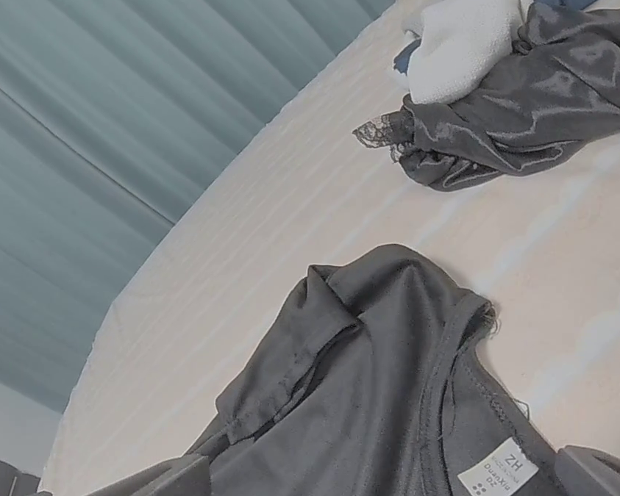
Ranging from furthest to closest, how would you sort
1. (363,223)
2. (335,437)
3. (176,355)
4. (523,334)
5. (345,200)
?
(176,355) > (345,200) > (363,223) > (335,437) > (523,334)

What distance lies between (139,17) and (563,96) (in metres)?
1.56

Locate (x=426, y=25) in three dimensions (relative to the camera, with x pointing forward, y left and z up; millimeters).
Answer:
(296, -95, 196)

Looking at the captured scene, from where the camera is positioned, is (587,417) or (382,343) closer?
(587,417)

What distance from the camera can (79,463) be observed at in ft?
2.07

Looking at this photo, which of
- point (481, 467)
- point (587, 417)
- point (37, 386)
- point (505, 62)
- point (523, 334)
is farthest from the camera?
point (37, 386)

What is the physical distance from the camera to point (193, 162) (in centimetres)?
159.3

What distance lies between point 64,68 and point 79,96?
0.424 feet

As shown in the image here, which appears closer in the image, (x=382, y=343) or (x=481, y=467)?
(x=481, y=467)

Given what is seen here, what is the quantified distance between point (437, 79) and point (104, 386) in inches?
35.13

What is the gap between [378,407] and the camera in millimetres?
200

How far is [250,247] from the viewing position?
56.4cm

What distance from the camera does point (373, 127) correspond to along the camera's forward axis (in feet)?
1.05

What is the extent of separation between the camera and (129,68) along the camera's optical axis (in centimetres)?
137.6

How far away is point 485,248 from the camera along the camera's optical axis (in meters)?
0.23

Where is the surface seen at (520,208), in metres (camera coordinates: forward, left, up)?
(0.224, -0.136, 0.027)

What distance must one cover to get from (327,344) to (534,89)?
0.23m

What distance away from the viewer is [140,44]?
1.34m

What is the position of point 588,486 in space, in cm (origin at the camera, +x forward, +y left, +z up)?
(6.3, -6.2, -5.5)

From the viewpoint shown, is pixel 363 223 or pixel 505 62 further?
pixel 363 223

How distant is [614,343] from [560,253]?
63mm

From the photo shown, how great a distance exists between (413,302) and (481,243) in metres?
0.06

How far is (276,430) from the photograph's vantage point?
0.26 m
